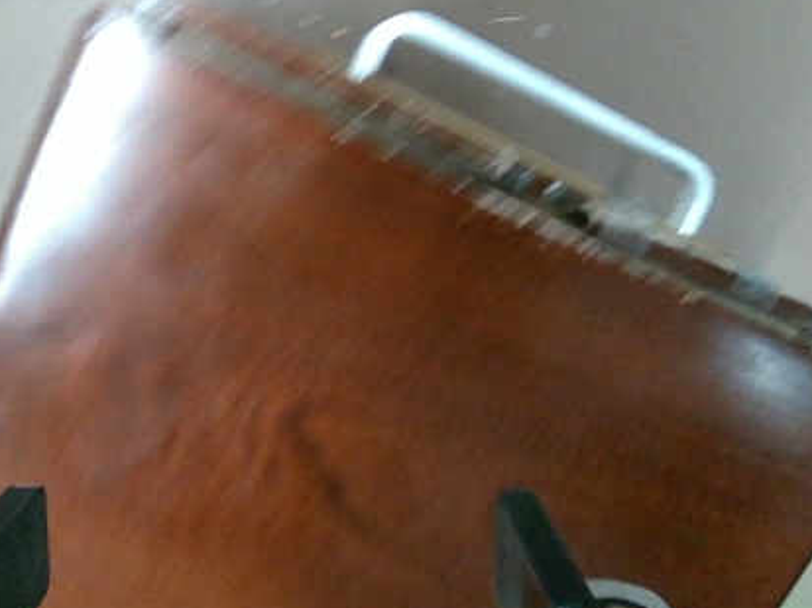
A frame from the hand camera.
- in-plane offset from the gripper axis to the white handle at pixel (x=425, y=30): 0.05 metres to the right, 0.13 metres up
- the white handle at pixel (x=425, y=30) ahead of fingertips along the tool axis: 0.16 metres
